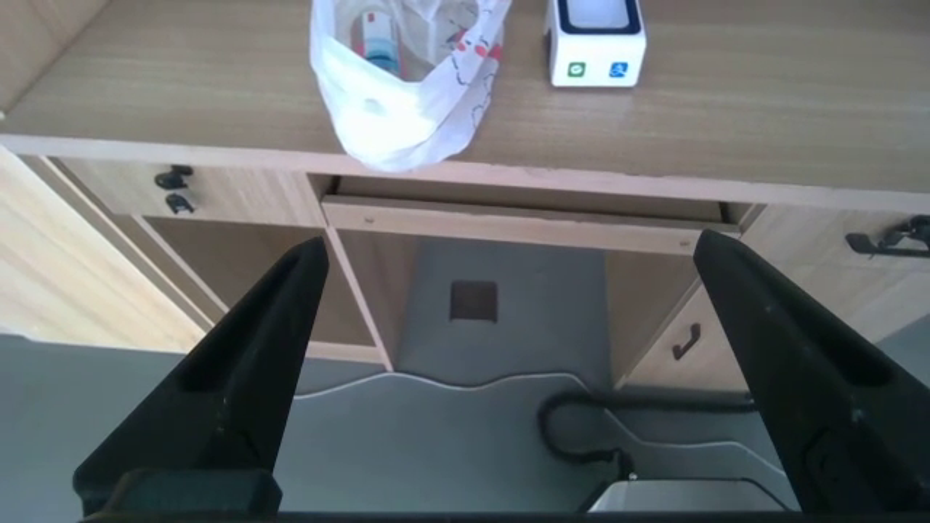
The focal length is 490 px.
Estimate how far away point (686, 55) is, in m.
0.580
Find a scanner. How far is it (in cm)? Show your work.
Position in the image: (599, 38)
Edges: (548, 44), (645, 44)
Size in the image = 645 - 548 = 97 px
True size ≈ 10.0 cm
Depth = focal length · true size / size in the image = 490 · 10.0 / 97 = 50.5 cm
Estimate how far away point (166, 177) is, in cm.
53.6
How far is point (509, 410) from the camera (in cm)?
107.0
